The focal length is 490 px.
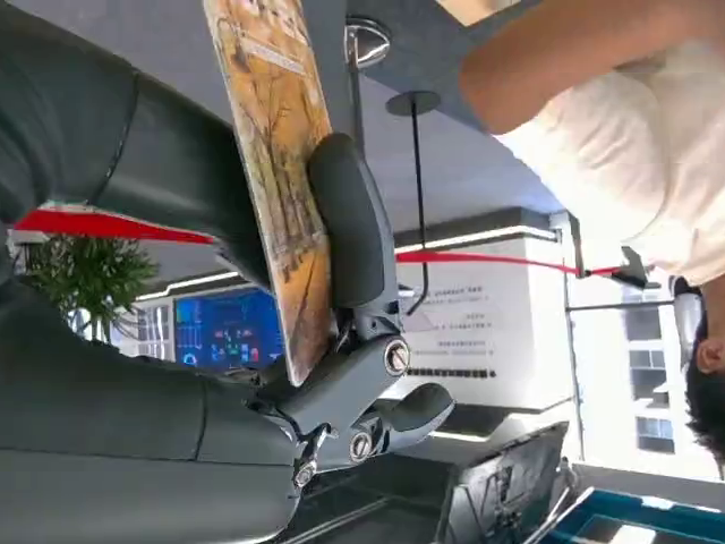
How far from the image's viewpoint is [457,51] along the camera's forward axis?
6.203ft

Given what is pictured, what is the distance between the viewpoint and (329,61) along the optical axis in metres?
1.352

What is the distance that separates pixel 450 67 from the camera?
199.8cm

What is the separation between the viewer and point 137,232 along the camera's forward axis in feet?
3.394

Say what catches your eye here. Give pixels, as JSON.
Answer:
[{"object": "thin yellow-brown printed card", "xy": [279, 171]}]
